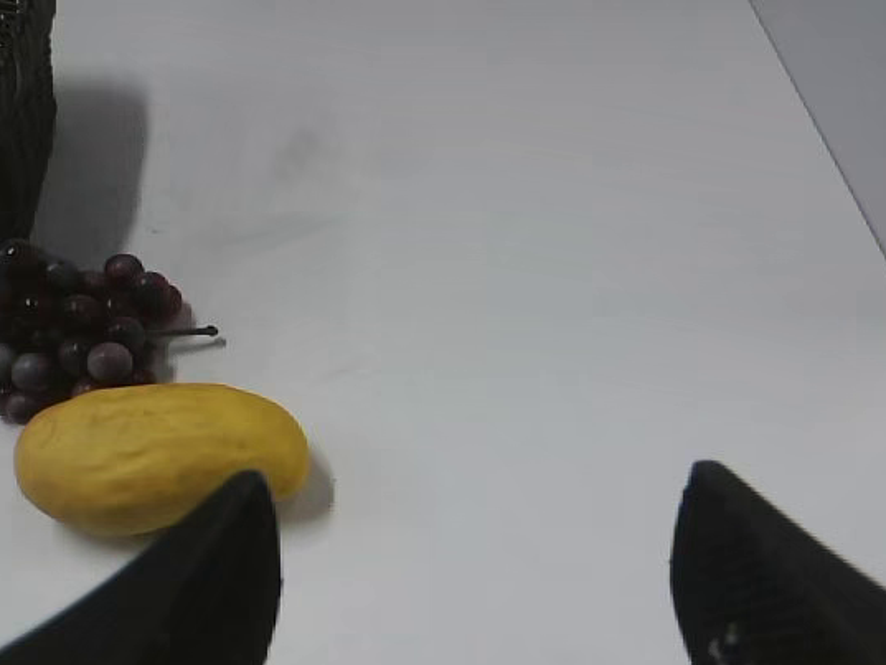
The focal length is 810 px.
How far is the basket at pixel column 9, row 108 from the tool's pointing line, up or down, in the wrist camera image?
19 mm up
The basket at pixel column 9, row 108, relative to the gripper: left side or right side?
left
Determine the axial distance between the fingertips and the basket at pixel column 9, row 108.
359 mm
